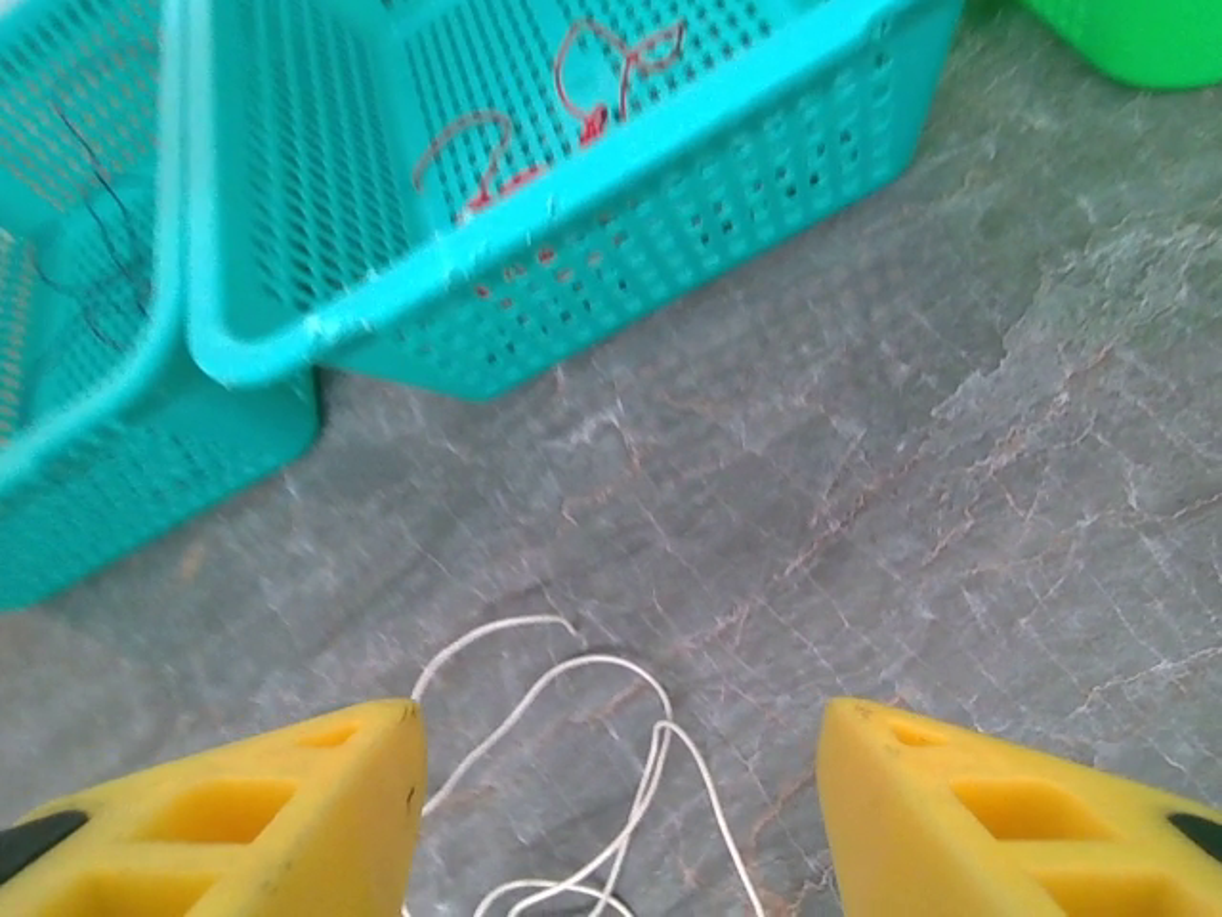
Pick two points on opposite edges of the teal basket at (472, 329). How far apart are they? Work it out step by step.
True span ≈ 22.8 cm
Edges: (189, 199), (856, 199)
Span in pixels = 856 - 189 = 667 px
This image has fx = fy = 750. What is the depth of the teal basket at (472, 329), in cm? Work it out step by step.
Distance = focal length · true span / span in pixels = 750 · 22.8 / 667 = 25.6 cm
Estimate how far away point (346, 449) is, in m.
0.327
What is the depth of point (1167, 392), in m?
0.209
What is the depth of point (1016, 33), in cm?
27.3
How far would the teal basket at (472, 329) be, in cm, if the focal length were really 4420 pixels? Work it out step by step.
Distance = focal length · true span / span in pixels = 4420 · 22.8 / 667 = 151.1 cm
